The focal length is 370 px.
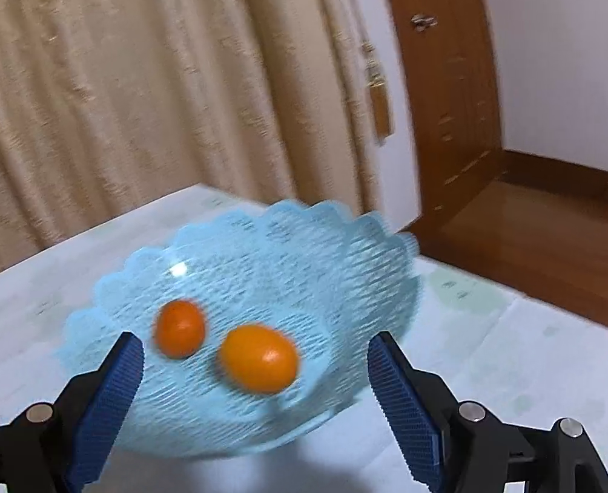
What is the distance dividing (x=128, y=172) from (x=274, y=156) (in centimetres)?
34.5

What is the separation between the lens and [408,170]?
1.441m

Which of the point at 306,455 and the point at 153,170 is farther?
the point at 153,170

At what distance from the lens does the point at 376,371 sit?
0.106m

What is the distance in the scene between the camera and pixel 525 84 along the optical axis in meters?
1.754

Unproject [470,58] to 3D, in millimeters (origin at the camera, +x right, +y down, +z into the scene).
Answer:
(883, -940, 1601)

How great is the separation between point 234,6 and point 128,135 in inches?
14.59

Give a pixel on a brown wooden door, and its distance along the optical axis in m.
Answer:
[438, 27], 1.374 m

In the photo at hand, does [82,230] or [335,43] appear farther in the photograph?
[335,43]

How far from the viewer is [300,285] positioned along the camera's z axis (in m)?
0.274

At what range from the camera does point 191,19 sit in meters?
0.659

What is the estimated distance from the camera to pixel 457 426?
0.072 meters

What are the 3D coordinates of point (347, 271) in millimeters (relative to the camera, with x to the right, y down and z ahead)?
(30, 17, 253)

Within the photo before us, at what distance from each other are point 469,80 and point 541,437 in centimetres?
196.9

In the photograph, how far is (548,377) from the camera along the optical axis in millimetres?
166

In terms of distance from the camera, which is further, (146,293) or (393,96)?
(393,96)

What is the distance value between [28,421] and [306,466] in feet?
0.444

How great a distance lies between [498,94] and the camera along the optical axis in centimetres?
189.7

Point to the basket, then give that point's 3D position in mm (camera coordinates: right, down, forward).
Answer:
(317, 263), at (10, 12, 272)
